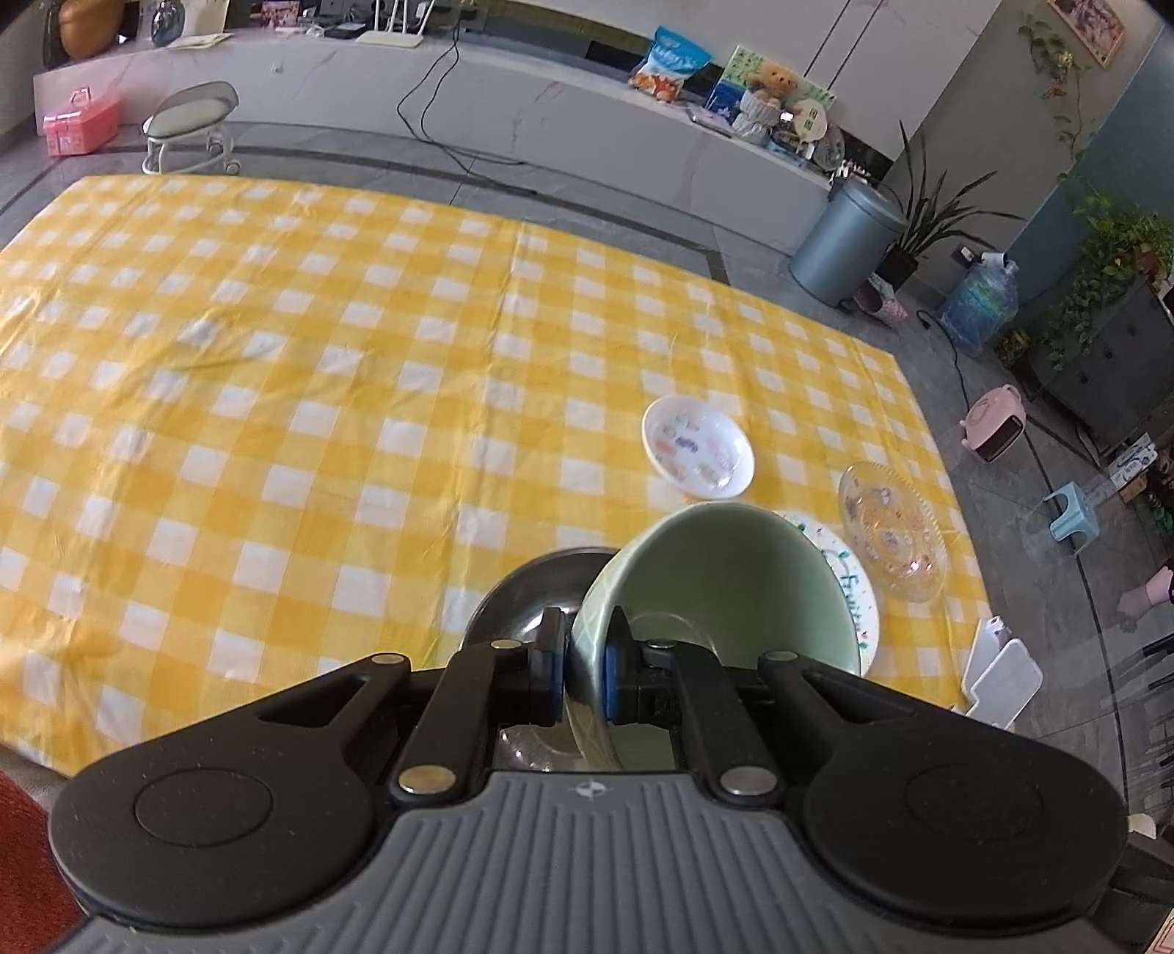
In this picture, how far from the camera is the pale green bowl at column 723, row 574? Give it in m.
0.163

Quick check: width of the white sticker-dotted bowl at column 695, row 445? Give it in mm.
93

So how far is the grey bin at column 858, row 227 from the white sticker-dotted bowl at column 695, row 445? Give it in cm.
135.2

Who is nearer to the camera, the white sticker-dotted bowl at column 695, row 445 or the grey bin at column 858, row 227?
white sticker-dotted bowl

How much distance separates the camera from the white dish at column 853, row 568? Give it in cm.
38.6

